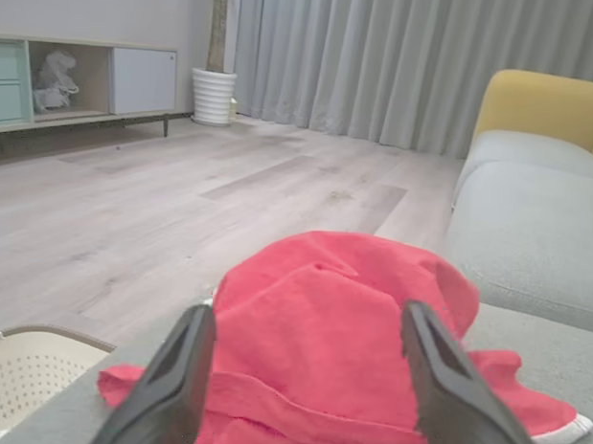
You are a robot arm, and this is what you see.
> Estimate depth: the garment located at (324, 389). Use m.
Around 0.233 m
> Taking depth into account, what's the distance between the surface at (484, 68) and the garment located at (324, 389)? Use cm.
Around 376.4 cm
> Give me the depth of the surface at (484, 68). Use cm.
Around 352.9 cm
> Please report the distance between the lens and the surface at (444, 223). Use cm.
Around 204.9 cm
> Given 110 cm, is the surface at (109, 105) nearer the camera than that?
No
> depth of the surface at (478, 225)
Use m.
Around 0.876 m
